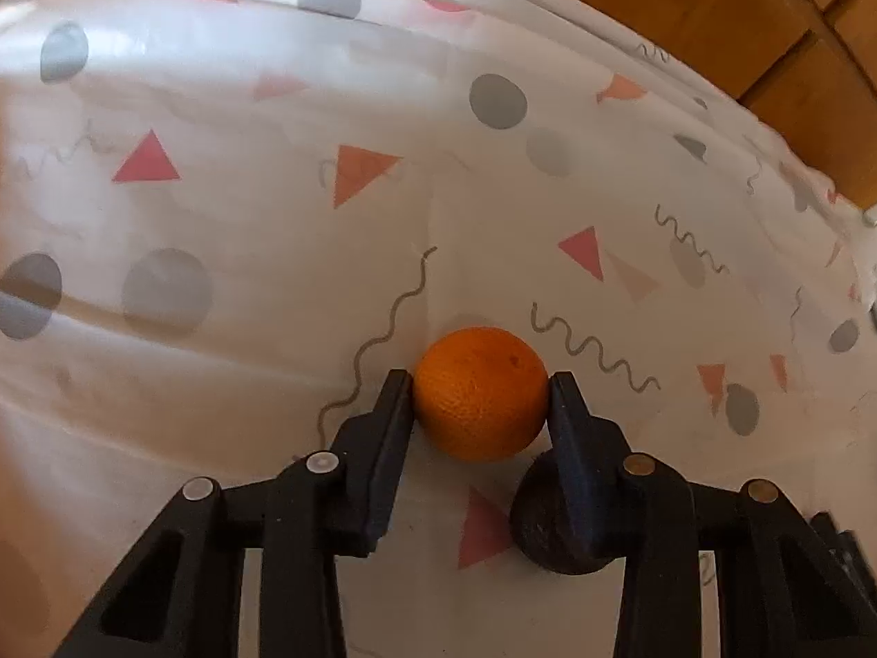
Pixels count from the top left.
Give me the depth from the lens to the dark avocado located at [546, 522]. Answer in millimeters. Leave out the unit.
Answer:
105
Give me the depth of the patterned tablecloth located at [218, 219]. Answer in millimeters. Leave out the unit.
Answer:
121
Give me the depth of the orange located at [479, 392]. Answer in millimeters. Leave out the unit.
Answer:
103
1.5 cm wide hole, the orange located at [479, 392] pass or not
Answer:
no
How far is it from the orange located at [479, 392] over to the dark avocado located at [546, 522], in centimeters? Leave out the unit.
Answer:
4.5
